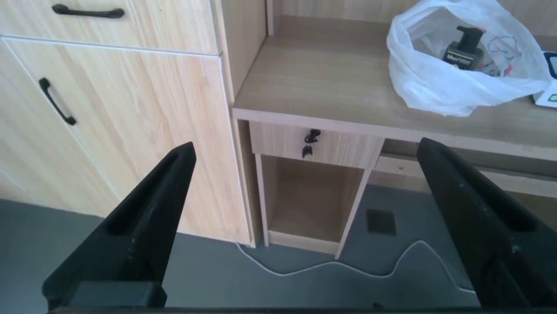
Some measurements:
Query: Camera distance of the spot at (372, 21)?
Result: about 75.8 centimeters
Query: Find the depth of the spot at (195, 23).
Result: about 43.6 centimeters
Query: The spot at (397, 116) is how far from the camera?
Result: about 53.1 centimeters
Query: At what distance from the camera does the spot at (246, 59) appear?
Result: about 59.1 centimeters
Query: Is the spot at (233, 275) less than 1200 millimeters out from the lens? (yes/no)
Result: yes
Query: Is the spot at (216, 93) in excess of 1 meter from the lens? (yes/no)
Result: no
